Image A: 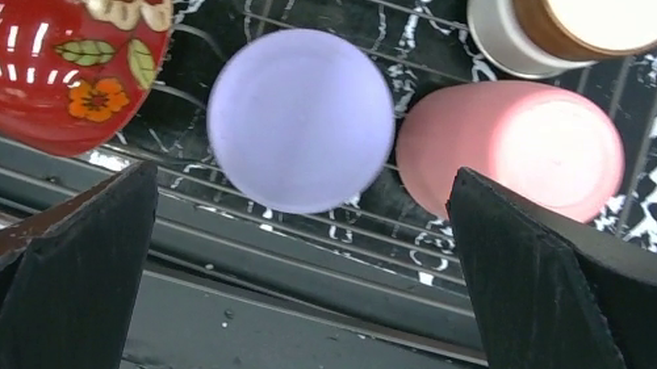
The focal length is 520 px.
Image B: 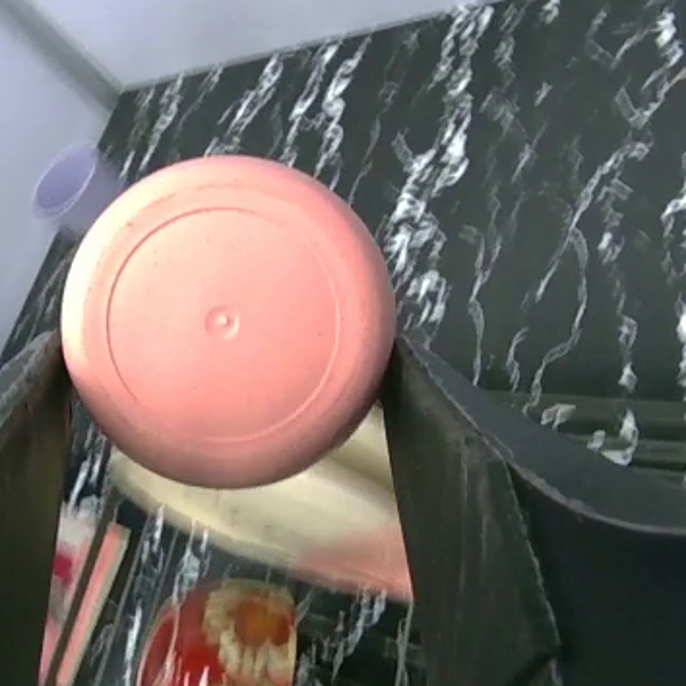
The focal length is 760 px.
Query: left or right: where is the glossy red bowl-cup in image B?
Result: left
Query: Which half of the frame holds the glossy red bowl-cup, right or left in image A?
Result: left
